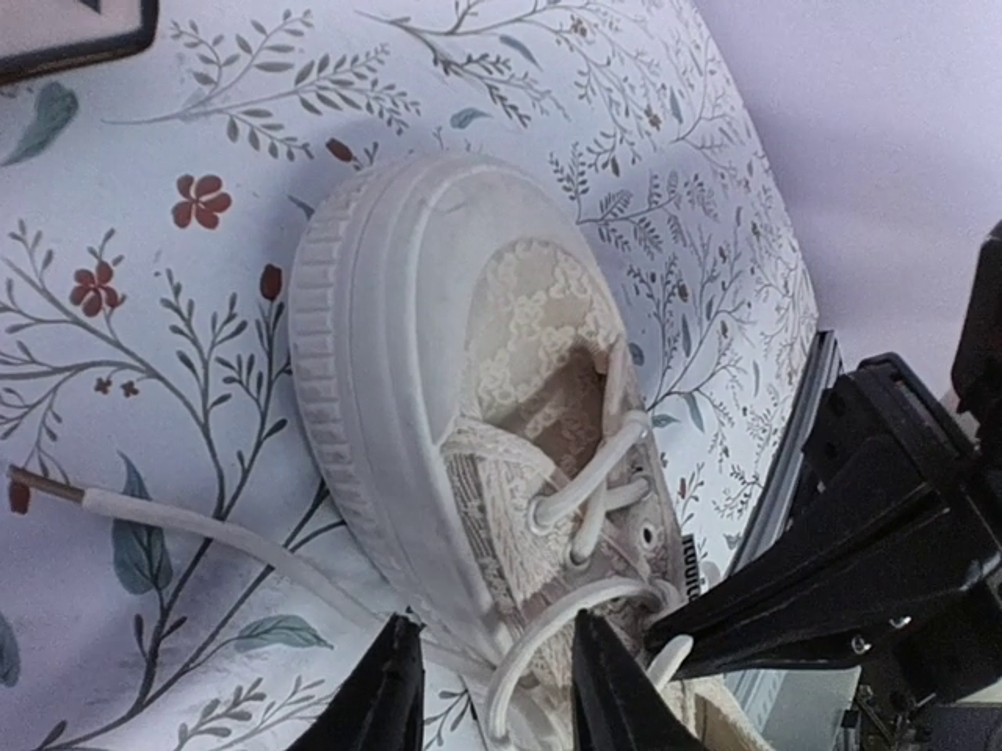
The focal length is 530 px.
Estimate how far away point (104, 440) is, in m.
0.097
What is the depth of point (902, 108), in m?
0.398
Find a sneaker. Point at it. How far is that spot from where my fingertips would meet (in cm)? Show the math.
Where the fingertips would meet: pixel (497, 638), depth ≈ 9.4 cm
Sneaker: pixel (472, 406), depth ≈ 11.2 cm
Forward = object depth − fingertip depth = 11.2 − 9.4 = 1.8 cm
Right of the fingertips ≈ -0.5 cm
Down from the fingertips ≈ -4.4 cm
Straight-line distance = √(forward² + right² + down²) = √(1.8² + (-0.5)² + (-4.4)²) = 4.8 cm
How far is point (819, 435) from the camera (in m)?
0.149
